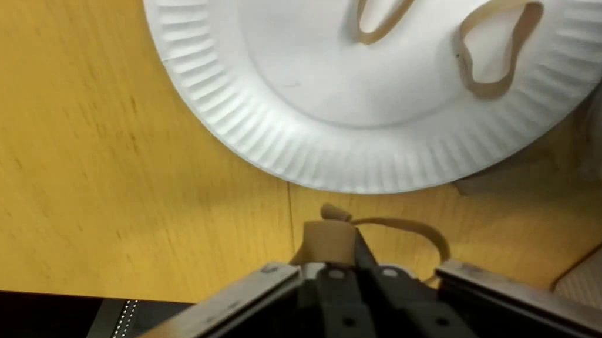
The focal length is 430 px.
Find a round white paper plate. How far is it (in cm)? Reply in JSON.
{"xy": [355, 161], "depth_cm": 27.4}
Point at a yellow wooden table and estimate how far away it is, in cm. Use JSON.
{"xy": [67, 176], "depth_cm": 33.8}
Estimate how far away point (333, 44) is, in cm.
23.0
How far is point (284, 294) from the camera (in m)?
0.117
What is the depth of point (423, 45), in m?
0.223
